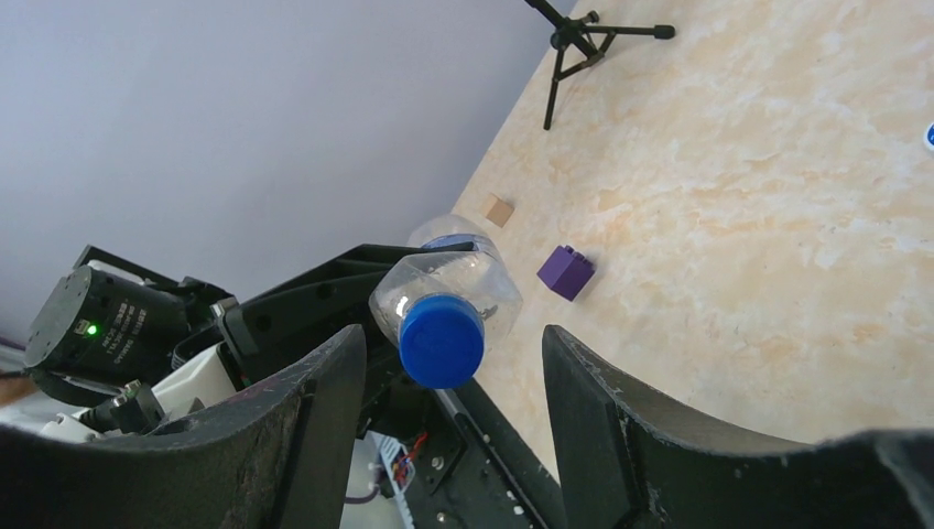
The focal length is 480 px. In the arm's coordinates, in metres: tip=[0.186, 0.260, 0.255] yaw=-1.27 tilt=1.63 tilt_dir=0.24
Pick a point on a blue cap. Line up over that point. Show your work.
Blue cap: pixel (442, 324)
Spot straight below the gripper: (788, 510)
Gap right in the picture ≈ -0.009 m
Gap up in the picture ≈ 0.010 m
Picture right, in the arm's axes = (cos(yaw), sin(yaw)) = (cos(-1.27), sin(-1.27)) = (0.296, -0.955)
Picture up, in the arm's axes = (-sin(yaw), cos(yaw)) = (0.955, 0.296)
Move = gap right × picture right + gap up × picture up = -0.009 × (0.296, -0.955) + 0.010 × (0.955, 0.296) = (0.007, 0.012) m
Goal = tip + move = (0.186, 0.260) + (0.007, 0.012) = (0.193, 0.272) m
Length of the move = √(0.007² + 0.012²) = 0.014 m
Lined up to begin with (within 0.02 m)? 0.014 < 0.02, so yes
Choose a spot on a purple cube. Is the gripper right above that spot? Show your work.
Purple cube: pixel (565, 272)
Spot straight below the gripper: (788, 510)
Gap right in the picture ≈ -0.087 m
Gap up in the picture ≈ 0.226 m
Picture right, in the arm's axes = (cos(yaw), sin(yaw)) = (cos(-1.27), sin(-1.27)) = (0.296, -0.955)
Picture up, in the arm's axes = (-sin(yaw), cos(yaw)) = (0.955, 0.296)
Move = gap right × picture right + gap up × picture up = -0.087 × (0.296, -0.955) + 0.226 × (0.955, 0.296) = (0.190, 0.150) m
Goal = tip + move = (0.186, 0.260) + (0.190, 0.150) = (0.376, 0.410) m
Length of the move = √(0.190² + 0.150²) = 0.242 m
Lined up (within 0.02 m)? 0.242 ≥ 0.02, so no
